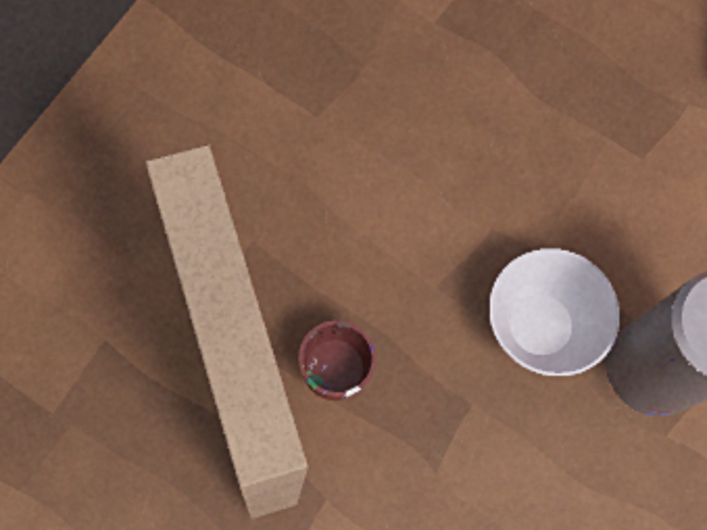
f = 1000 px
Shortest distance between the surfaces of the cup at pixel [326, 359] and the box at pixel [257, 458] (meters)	0.025 meters
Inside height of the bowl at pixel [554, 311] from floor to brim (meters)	0.034 meters
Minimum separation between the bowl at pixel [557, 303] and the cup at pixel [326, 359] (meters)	0.076 meters
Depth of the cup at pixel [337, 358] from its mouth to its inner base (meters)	0.030 meters
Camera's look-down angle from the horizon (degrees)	72°
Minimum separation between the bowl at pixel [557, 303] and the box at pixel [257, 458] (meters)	0.149 meters
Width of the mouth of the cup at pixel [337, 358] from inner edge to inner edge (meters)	0.043 meters
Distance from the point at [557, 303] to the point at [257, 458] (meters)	0.320 meters
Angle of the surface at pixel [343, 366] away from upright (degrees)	90°
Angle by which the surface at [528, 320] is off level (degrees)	0°
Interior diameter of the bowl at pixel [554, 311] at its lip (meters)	0.080 meters
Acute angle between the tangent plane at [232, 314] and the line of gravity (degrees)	90°
